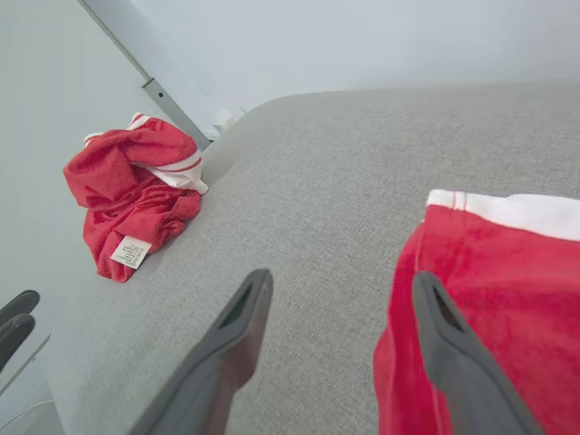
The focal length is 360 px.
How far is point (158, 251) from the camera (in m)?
0.38
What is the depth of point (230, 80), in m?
0.94
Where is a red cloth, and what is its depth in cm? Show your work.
Pixel: (137, 209)
Edge pixels: (120, 130), (157, 248)
Apparent size = √((157 − 120)² + (248 − 130)²) = 124 px
True size ≈ 12.4 cm
Distance = focal length × true size / apparent size = 360 × 12.4 / 124 = 36.0 cm
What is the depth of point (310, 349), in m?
0.21
